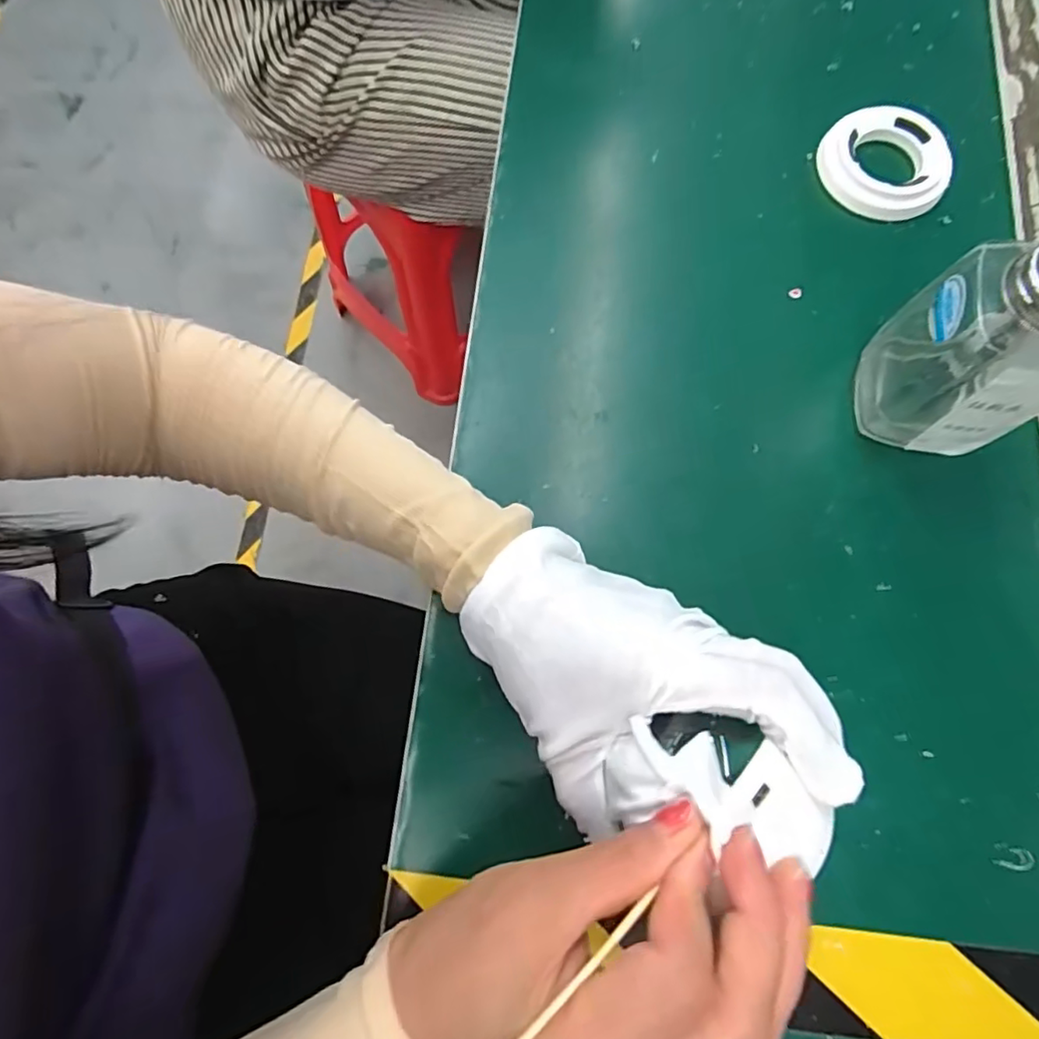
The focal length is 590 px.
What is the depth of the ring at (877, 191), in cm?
34.3
